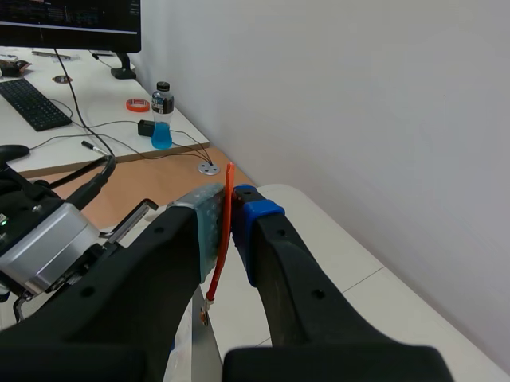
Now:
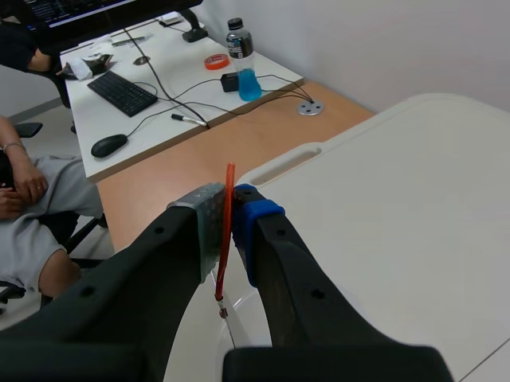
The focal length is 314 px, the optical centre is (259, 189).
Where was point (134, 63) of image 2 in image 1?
[53, 79]
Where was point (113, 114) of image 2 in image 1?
[19, 124]
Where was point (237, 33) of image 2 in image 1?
[162, 93]
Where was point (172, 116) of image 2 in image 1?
[83, 143]
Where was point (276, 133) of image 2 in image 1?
[175, 182]
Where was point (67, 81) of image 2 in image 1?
out of view
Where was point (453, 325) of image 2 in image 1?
[250, 327]
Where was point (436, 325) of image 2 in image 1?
[241, 326]
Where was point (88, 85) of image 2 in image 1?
out of view
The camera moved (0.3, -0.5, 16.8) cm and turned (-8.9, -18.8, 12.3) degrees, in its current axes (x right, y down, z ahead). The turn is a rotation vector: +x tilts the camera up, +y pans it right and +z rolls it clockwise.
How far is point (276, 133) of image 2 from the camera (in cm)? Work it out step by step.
In image 1: (175, 182)
Lens distortion: small
Without the rotation = (175, 182) rotated by (8.9, 18.8, -12.3) degrees = (274, 140)
Parallax in y = 140 − 133 = 7 px, too small to triangulate
Estimated depth ≈ 82.4 cm
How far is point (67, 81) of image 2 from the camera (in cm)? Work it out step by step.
In image 1: out of view, so can't triangulate
Estimated depth ≈ 131.1 cm
